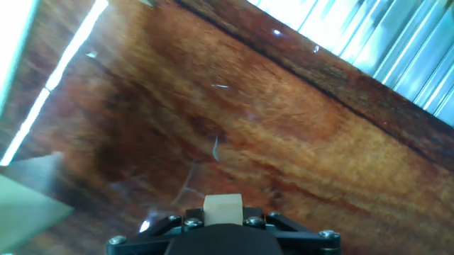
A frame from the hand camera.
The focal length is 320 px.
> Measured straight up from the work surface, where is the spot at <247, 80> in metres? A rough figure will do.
The spot at <247, 80> is 0.00 m above the work surface.
